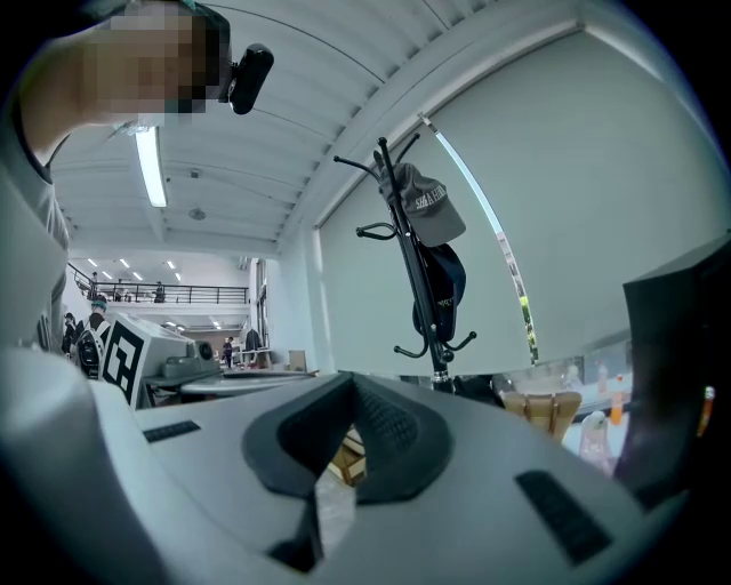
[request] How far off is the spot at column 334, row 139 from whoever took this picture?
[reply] about 144.6 centimetres
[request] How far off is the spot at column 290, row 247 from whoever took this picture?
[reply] about 248.4 centimetres
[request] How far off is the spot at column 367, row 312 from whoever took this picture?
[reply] about 149.5 centimetres
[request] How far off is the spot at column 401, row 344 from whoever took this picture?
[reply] about 120.7 centimetres
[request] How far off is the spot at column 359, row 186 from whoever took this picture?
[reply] about 164.4 centimetres
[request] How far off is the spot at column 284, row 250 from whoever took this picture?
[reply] about 269.7 centimetres
